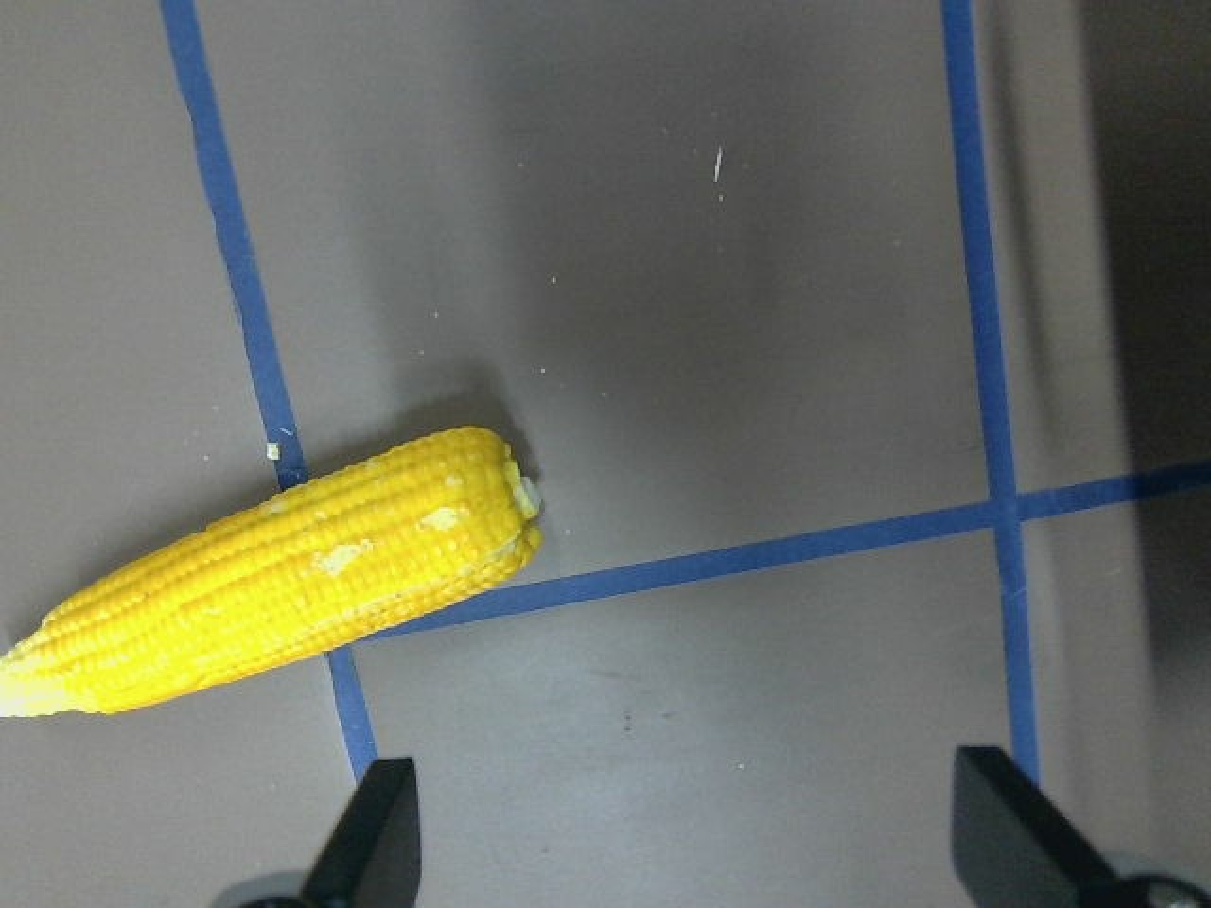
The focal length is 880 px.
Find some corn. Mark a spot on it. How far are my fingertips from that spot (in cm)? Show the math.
Where the fingertips would meet: at (678, 772), depth: about 16.0 cm
Corn: at (381, 543), depth: about 25.2 cm
Ahead = object depth - fingertip depth = 25.2 - 16.0 = 9.2 cm
Right of the fingertips: about -7.8 cm
Down from the fingertips: about -3.3 cm
Distance = sqrt(ahead^2 + right^2 + down^2) = sqrt(9.2^2 + (-7.8)^2 + (-3.3)^2) = 12.5 cm
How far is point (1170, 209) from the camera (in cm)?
29.9
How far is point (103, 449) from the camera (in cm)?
28.8
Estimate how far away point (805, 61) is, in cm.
28.1
